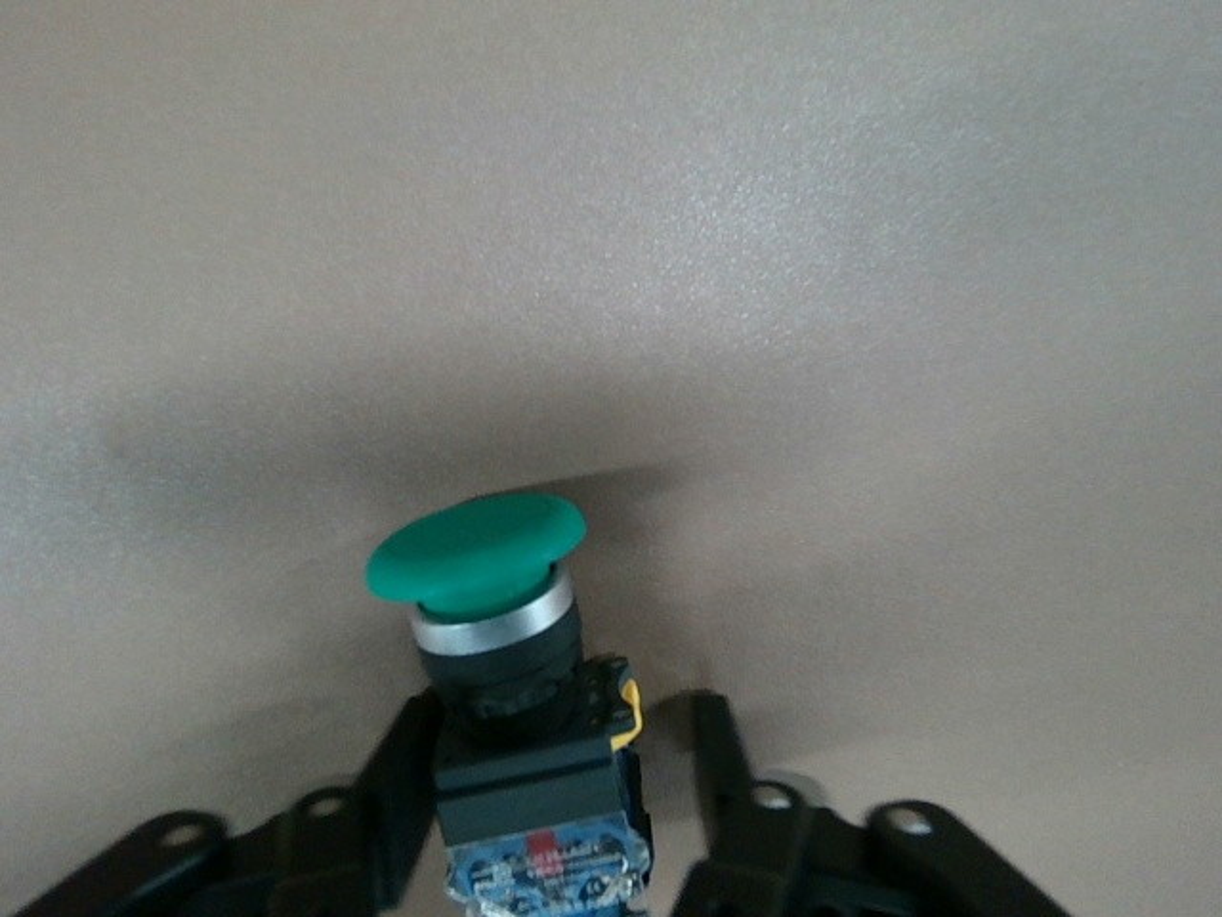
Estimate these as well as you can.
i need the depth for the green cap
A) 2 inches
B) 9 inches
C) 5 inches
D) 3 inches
C
